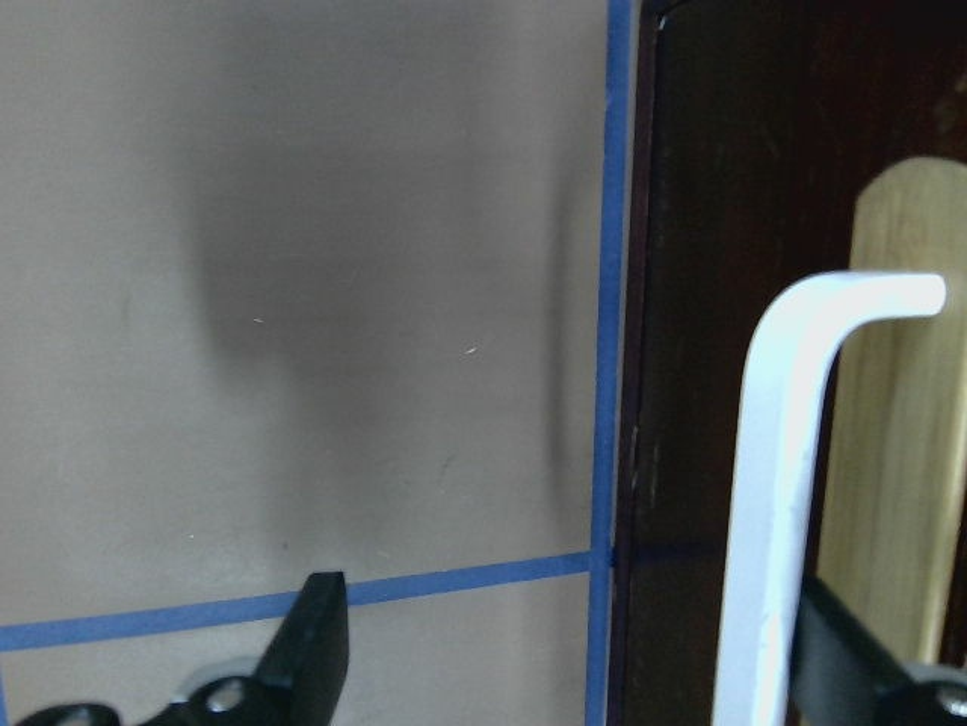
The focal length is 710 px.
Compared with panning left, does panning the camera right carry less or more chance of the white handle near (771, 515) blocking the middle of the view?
more
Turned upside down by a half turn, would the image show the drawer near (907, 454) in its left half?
yes
